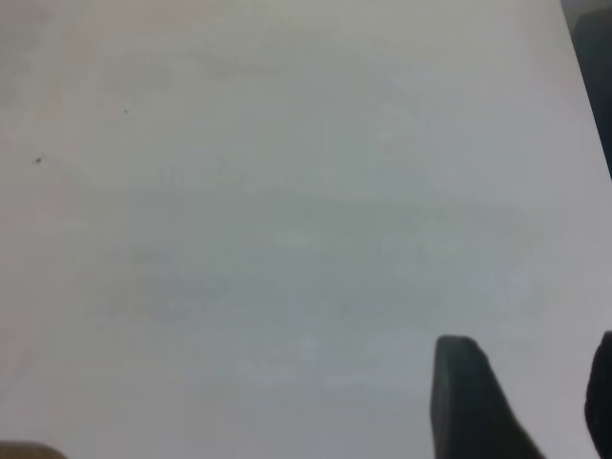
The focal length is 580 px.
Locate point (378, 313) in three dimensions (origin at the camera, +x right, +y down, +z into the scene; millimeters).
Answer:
(61, 62, 456)

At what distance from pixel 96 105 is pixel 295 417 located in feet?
1.16

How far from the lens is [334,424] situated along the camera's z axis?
0.41m

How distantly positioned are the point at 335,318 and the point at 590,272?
0.691ft

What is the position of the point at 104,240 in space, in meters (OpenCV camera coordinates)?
(-0.164, 0.005, 0.490)

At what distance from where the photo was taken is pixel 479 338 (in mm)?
445

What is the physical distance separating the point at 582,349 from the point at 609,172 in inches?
6.98

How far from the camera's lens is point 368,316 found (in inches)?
17.92

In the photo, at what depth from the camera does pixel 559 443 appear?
0.41 metres

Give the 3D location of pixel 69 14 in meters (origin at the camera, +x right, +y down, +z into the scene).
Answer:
(-0.247, -0.235, 0.628)

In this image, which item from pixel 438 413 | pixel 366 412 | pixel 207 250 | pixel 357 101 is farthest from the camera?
pixel 357 101

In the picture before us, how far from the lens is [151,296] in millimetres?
464

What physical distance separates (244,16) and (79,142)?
223mm

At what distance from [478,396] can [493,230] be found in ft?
1.37

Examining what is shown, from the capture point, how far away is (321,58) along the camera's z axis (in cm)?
59.5

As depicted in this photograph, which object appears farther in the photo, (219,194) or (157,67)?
(157,67)

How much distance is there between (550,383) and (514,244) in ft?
0.38

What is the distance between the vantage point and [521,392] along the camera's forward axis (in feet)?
1.39

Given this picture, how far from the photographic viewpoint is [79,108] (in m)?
0.56

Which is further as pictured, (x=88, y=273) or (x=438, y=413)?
(x=88, y=273)

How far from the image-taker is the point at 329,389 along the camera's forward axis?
42.6 centimetres

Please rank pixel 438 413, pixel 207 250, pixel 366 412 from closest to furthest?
1. pixel 438 413
2. pixel 366 412
3. pixel 207 250

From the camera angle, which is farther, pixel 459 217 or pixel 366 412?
pixel 459 217
